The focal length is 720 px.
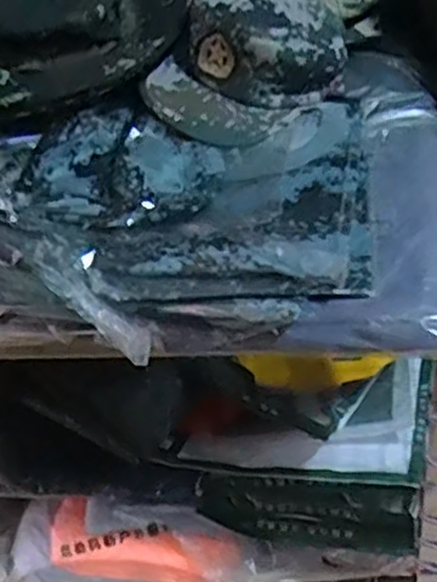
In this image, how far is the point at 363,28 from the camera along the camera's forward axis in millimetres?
919

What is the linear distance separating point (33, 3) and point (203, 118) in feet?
0.82

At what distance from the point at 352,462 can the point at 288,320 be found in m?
0.36

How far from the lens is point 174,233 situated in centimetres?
66.7

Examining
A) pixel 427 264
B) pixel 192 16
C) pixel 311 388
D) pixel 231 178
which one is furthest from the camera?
pixel 311 388

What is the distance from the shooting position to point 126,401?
0.93 m

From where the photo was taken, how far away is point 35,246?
0.66 metres

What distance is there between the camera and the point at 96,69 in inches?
32.46

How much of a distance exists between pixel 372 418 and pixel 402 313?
37.7 cm

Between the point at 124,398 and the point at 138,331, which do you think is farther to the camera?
the point at 124,398

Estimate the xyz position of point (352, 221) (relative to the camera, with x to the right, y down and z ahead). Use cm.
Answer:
(12.3, -6.3, 66.2)

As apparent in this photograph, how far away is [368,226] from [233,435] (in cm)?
41.6

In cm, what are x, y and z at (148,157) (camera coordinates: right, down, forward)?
(-7.0, -13.5, 75.3)

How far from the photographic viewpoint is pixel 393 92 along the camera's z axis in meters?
0.84

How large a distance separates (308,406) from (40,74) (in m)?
0.50

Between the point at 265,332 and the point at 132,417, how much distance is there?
0.38 m

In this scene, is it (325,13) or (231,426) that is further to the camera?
(231,426)

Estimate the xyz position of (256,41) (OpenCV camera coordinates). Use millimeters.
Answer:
(40, -252, 758)

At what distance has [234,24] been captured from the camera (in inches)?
30.25

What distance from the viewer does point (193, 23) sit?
803 mm

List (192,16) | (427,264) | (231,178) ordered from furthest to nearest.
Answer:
(192,16), (231,178), (427,264)

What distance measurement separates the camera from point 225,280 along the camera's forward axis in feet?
2.03

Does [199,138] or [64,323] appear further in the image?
[199,138]
